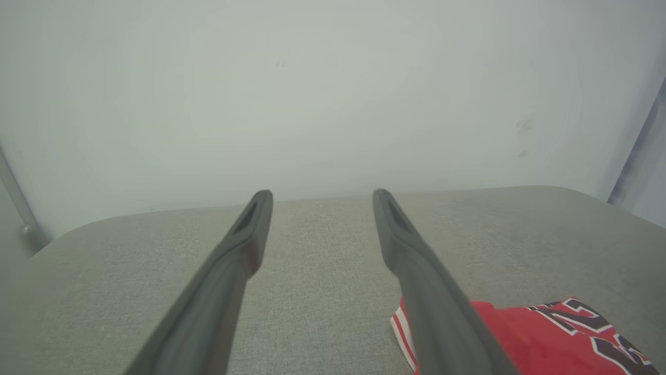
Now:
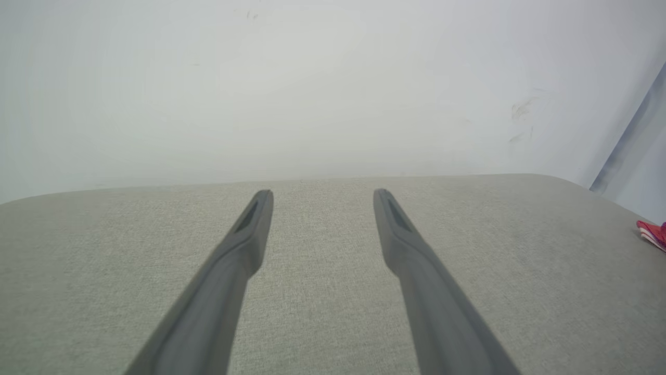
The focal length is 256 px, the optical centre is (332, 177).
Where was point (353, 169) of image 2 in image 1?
[370, 188]
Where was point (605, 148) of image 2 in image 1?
[618, 157]
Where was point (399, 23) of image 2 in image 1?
[403, 61]
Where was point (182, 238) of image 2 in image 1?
hidden
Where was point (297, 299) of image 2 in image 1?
[329, 286]
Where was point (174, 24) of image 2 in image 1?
[218, 76]
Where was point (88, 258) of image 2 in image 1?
[167, 261]
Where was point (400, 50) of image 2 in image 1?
[406, 83]
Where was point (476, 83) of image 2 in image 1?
[478, 105]
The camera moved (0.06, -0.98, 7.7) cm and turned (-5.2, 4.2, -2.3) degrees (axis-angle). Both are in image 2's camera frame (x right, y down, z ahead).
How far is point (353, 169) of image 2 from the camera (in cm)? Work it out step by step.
In image 1: (370, 188)
Lens distortion: small
Without the rotation = (370, 188) rotated by (5.2, -4.2, 2.3) degrees = (351, 166)
Shift in y = 166 − 169 = -3 px, too small to triangulate
Depth ≈ 67.5 cm
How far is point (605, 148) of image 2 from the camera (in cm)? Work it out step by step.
In image 1: (618, 157)
Lens distortion: too large to triangulate
Depth ≈ 90.4 cm
